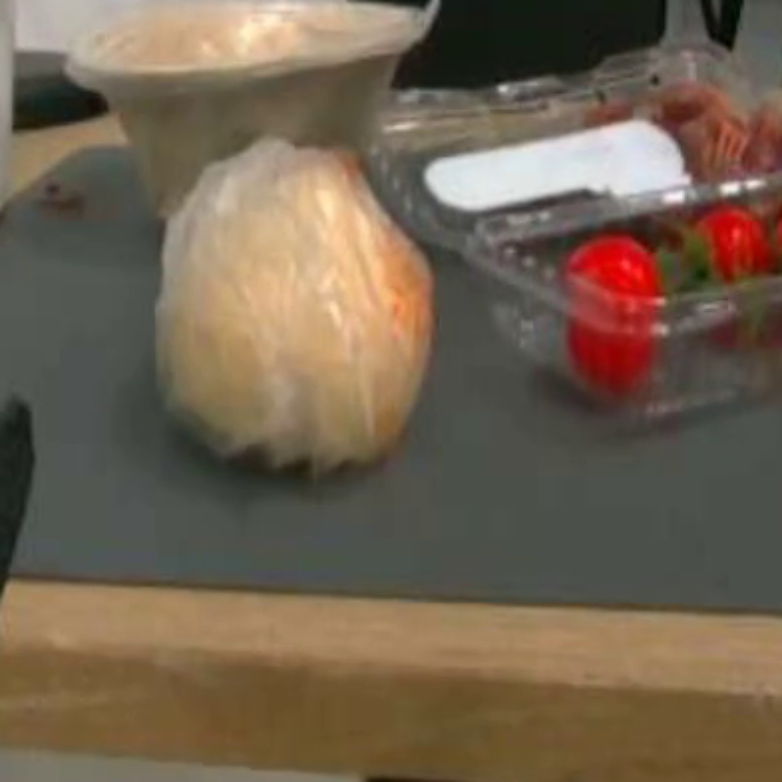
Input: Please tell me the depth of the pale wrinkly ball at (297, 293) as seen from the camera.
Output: approximately 24.4 cm
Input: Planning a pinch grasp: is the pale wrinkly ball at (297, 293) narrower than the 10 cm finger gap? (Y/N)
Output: Y
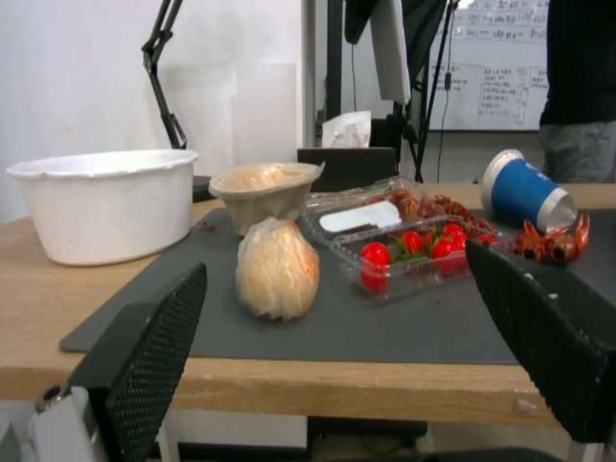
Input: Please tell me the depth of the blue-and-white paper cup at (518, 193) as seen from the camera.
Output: approximately 48.6 cm
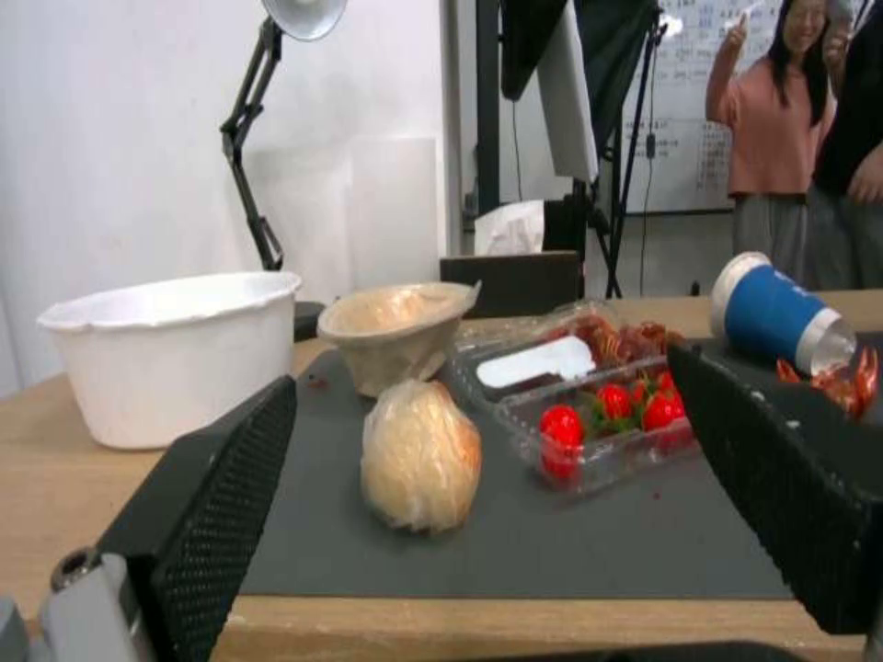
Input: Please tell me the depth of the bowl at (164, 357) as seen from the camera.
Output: approximately 36.1 cm
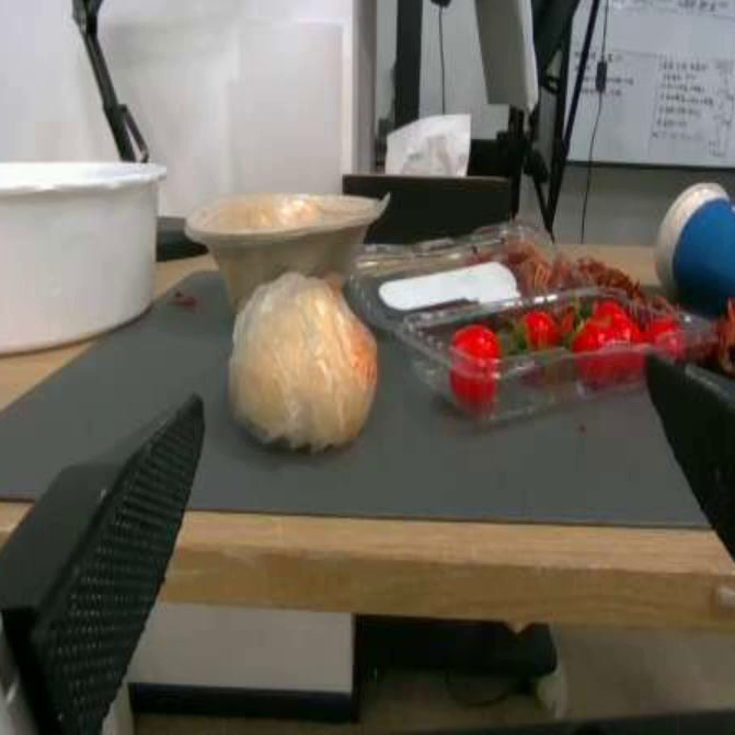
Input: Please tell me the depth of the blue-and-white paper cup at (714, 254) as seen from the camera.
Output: approximately 49.0 cm
